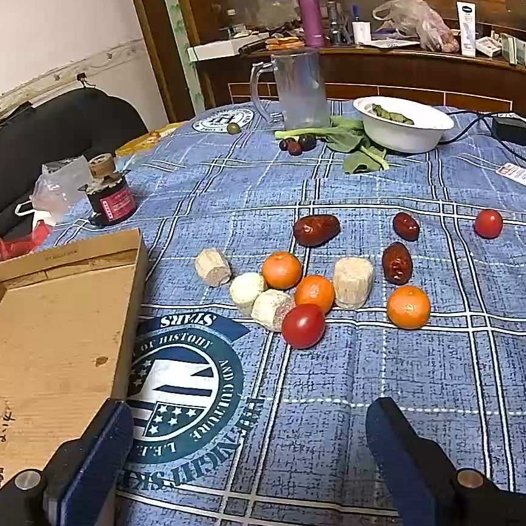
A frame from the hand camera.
Input: Distance of the cardboard tray near (39, 342) relative to the red tomato near (302, 329)?
Output: 24.0 cm
Input: Check whether the width of the red tomato near (302, 329) is under 5 cm.
Output: Yes
Input: Of the two, the cardboard tray near (39, 342) and the red tomato near (302, 329), which is closest to the camera?
Output: The red tomato
